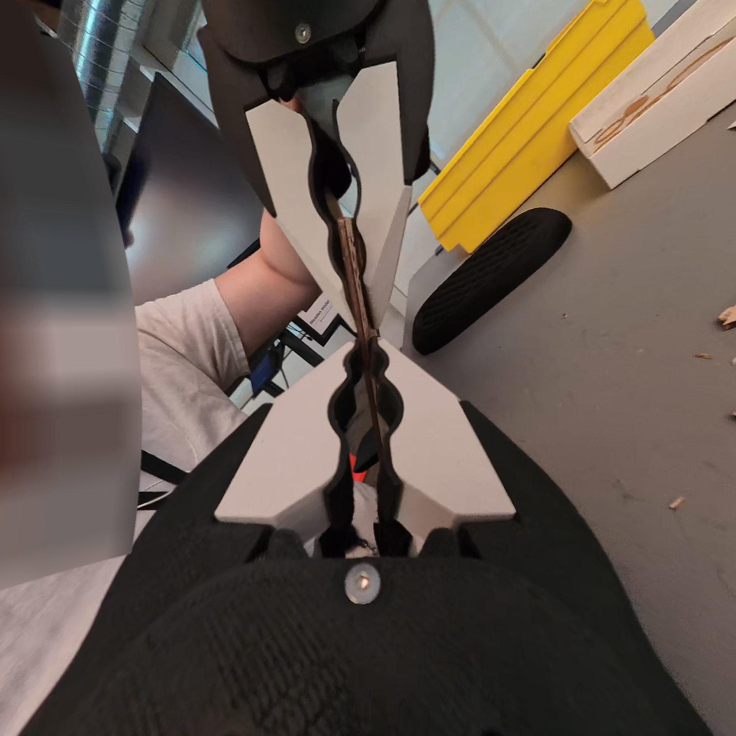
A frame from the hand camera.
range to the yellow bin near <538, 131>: 370 mm
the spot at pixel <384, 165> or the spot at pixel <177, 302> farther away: the spot at pixel <177, 302>
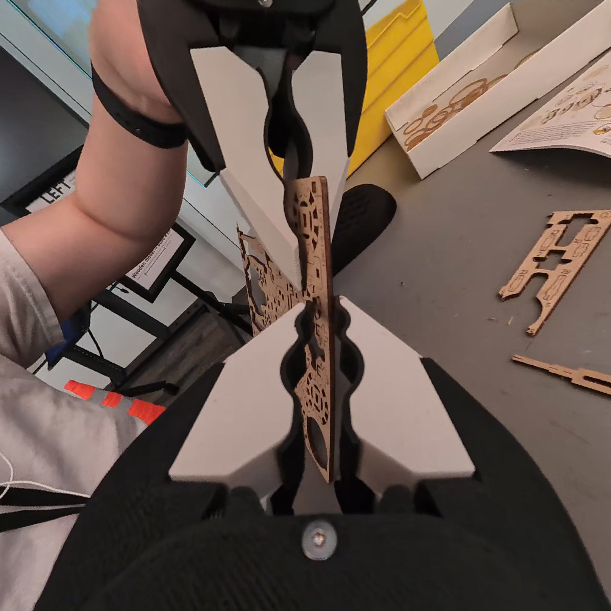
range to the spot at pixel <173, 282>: 2804 mm
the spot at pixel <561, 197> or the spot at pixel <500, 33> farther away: the spot at pixel <500, 33>
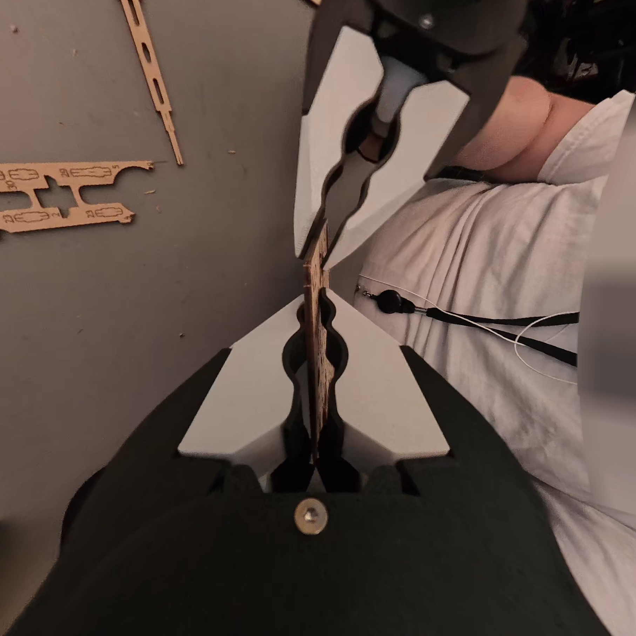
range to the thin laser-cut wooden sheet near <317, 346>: 118 mm
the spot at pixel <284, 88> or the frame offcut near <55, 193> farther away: the spot at pixel <284, 88>
